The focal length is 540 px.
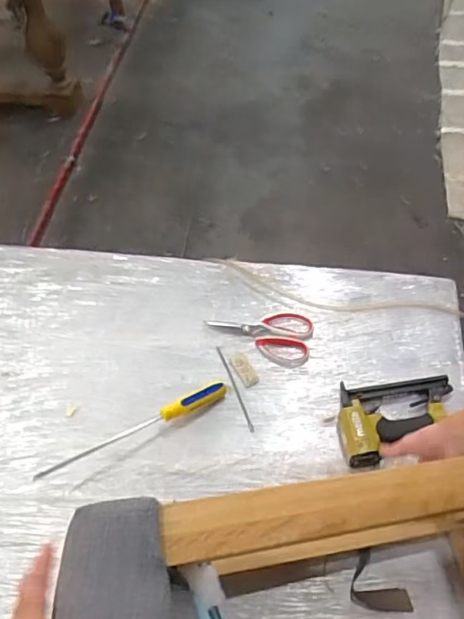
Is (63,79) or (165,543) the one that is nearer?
(165,543)

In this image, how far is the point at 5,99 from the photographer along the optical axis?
2626 millimetres

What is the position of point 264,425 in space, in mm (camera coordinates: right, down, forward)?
(54, 191, 871)

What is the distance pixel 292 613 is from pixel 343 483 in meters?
0.397

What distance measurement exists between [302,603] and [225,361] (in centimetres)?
39.9

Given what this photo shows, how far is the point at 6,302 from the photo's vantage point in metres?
1.046

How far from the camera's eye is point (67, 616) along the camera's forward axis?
36.5cm

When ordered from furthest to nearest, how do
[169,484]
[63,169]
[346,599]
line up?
[63,169] → [169,484] → [346,599]

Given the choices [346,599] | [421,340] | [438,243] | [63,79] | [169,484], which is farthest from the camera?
[63,79]

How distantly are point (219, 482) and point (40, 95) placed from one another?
232.4 centimetres

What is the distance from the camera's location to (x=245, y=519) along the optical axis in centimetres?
40.1

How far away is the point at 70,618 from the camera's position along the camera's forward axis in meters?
0.364

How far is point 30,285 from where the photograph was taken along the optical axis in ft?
3.477

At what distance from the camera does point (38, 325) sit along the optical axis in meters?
1.011

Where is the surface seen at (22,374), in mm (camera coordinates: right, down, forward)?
(-356, 113, 947)

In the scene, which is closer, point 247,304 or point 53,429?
point 53,429

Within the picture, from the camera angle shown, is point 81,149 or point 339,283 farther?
point 81,149

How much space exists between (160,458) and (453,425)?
440 mm

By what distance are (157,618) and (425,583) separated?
49.6 cm

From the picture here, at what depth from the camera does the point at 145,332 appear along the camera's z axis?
38.69 inches

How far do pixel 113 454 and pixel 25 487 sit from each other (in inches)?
5.34

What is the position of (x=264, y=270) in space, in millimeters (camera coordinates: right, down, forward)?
(64, -73, 1044)

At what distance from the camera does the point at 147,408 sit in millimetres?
894
